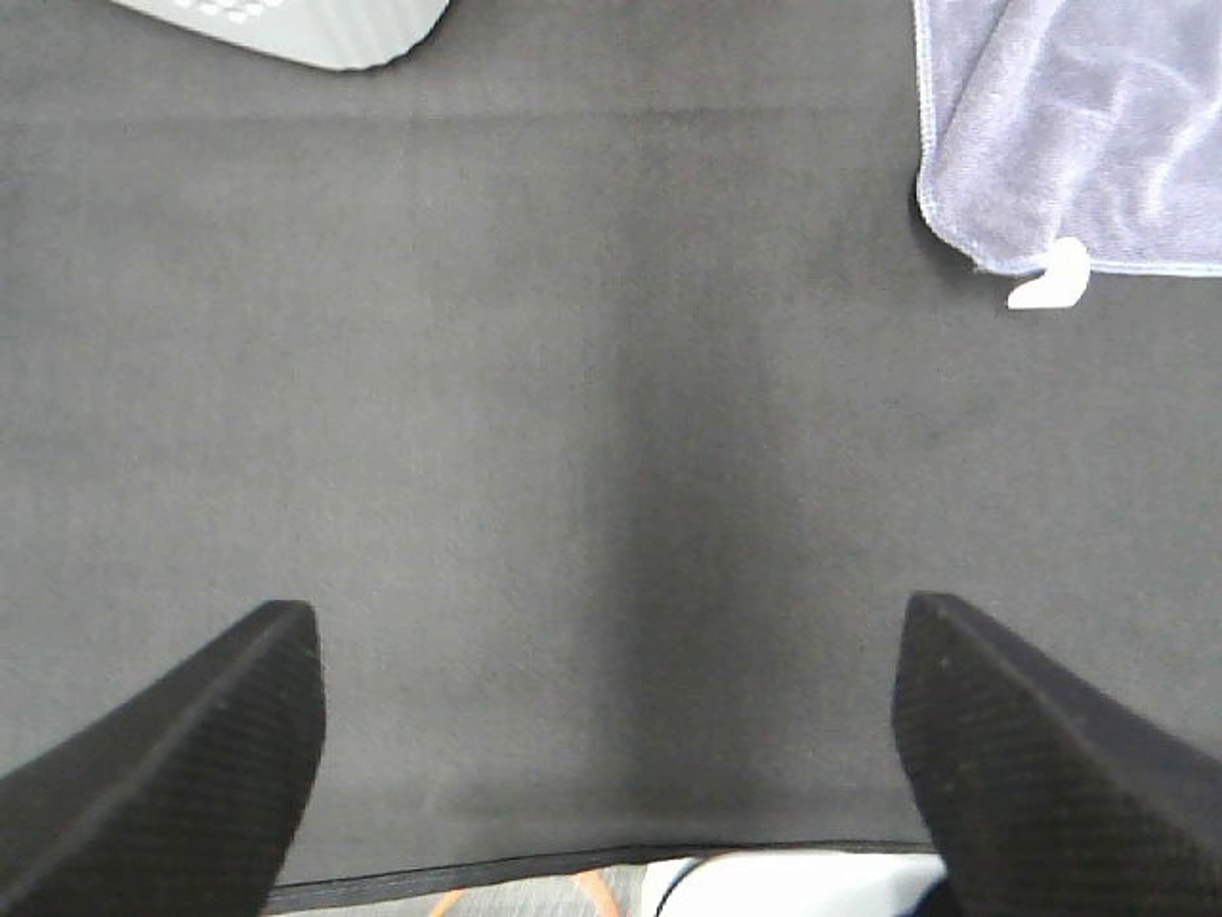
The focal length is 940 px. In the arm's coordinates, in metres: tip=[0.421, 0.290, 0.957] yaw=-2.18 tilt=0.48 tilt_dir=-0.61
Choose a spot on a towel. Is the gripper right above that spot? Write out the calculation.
Towel: at (1072, 123)
Where the gripper would land: (593, 577)
Offset right in the image: about 0.181 m
Offset up in the image: about 0.174 m
Image right, in the arm's axes = (cos(yaw), sin(yaw)) = (cos(-2.18), sin(-2.18)) = (-0.572, -0.820)
Image up, in the arm's axes = (-sin(yaw), cos(yaw)) = (0.820, -0.572)
Move = offset right * image right + offset up * image up = 0.181 * (-0.572, -0.820) + 0.174 * (0.820, -0.572) = (0.039, -0.248) m
Goal = tip + move = (0.421, 0.290) + (0.039, -0.248) = (0.460, 0.042) m
Distance to move = sqrt(0.039^2 + (-0.248)^2) = 0.251 m
Lined up (within 0.02 m)? 0.251 >= 0.02, so no
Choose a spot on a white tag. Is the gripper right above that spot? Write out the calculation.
White tag: at (1066, 276)
Where the gripper would land: (593, 577)
Offset right in the image: about 0.159 m
Offset up in the image: about 0.105 m
Image right, in the arm's axes = (cos(yaw), sin(yaw)) = (cos(-2.18), sin(-2.18)) = (-0.572, -0.820)
Image up, in the arm's axes = (-sin(yaw), cos(yaw)) = (0.820, -0.572)
Move = offset right * image right + offset up * image up = 0.159 * (-0.572, -0.820) + 0.105 * (0.820, -0.572) = (-0.005, -0.190) m
Goal = tip + move = (0.421, 0.290) + (-0.005, -0.190) = (0.416, 0.100) m
Distance to move = sqrt((-0.005)^2 + (-0.190)^2) = 0.190 m
Lined up (within 0.02 m)? 0.190 >= 0.02, so no
